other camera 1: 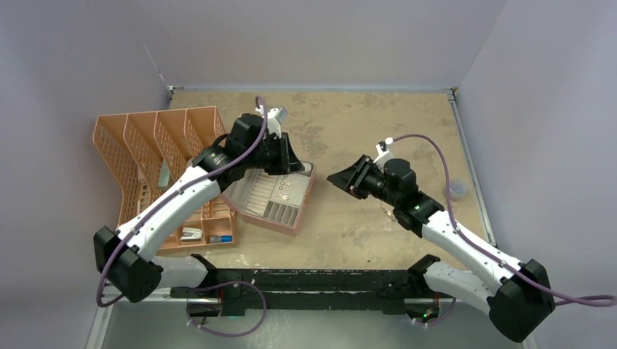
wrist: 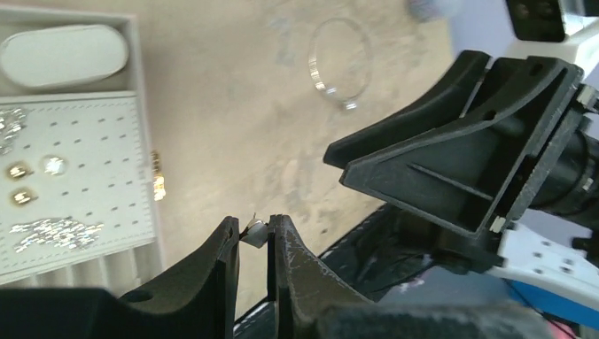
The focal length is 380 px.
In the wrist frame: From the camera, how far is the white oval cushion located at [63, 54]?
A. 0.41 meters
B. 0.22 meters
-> B
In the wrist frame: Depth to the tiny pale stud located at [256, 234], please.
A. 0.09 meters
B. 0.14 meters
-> B
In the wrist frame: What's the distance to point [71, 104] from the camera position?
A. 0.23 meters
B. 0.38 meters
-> A
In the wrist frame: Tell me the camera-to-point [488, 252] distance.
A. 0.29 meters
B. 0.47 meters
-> B
